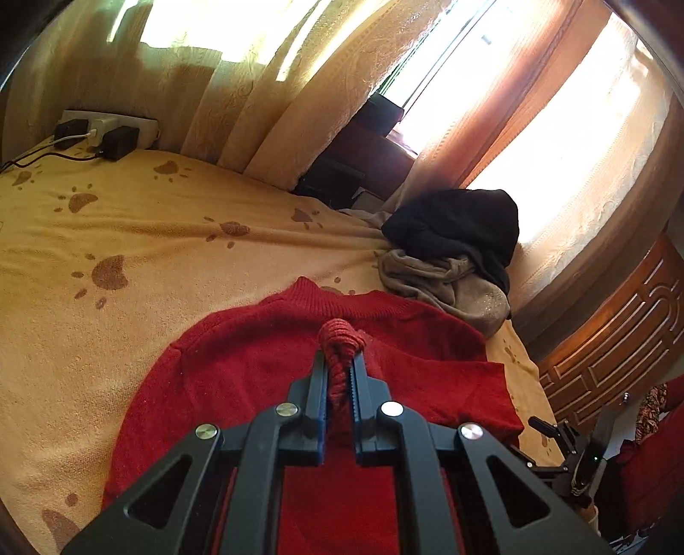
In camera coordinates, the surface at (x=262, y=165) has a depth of 14.8 inches.
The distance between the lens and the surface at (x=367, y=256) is 16.0 inches.
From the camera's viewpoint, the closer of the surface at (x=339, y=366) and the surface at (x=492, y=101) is the surface at (x=339, y=366).
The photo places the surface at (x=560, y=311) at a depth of 28.3 inches.
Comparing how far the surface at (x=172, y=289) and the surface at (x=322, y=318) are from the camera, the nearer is the surface at (x=172, y=289).
